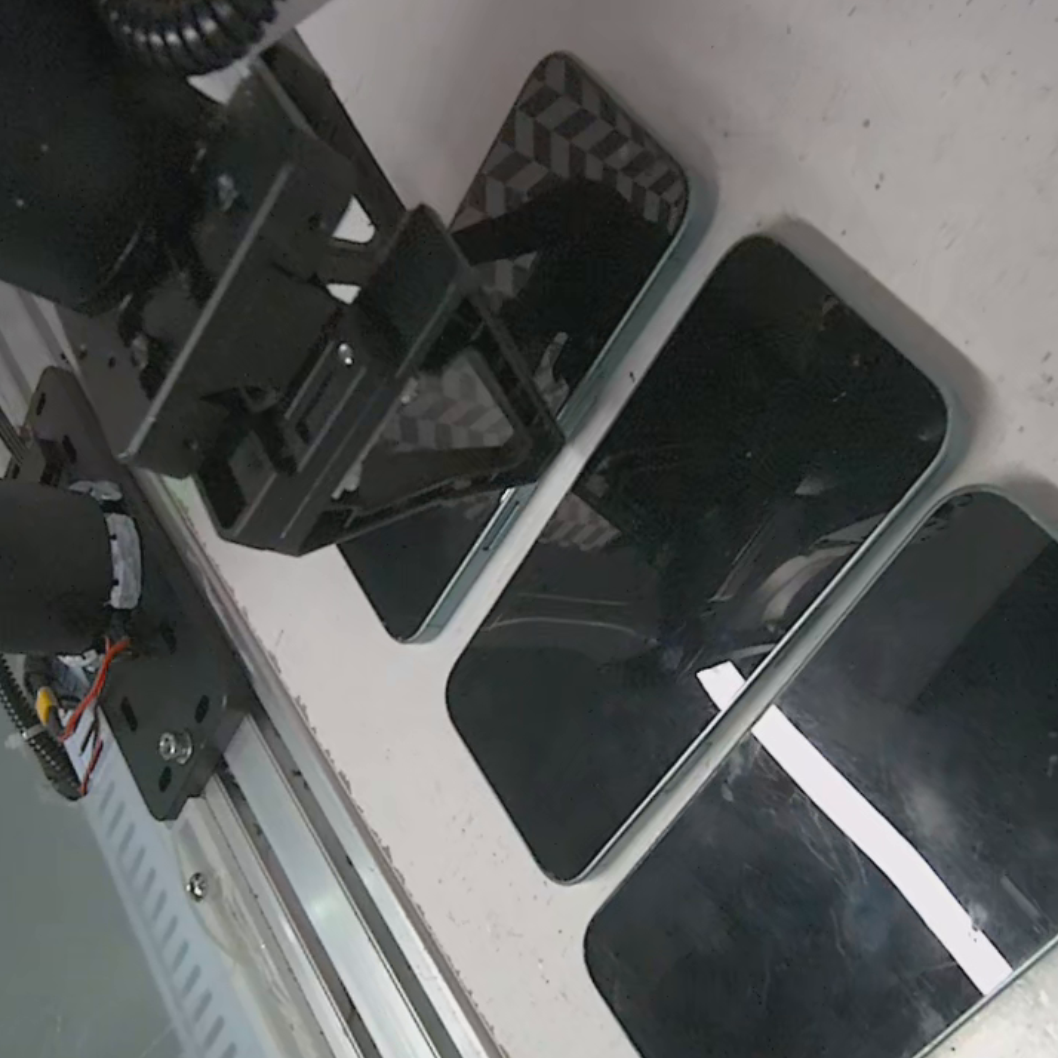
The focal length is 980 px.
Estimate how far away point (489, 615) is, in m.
0.275
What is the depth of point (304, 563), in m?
0.336
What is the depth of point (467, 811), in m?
0.287
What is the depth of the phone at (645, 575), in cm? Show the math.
True size: about 14.2 cm
Opposite edges: (482, 767), (865, 320)
Size in pixels = sqrt((865 - 482)^2 + (767 - 320)^2) = 589 px
Distance from the camera = focal length * true size / size in pixels = 980 * 14.2 / 589 = 23.6 cm
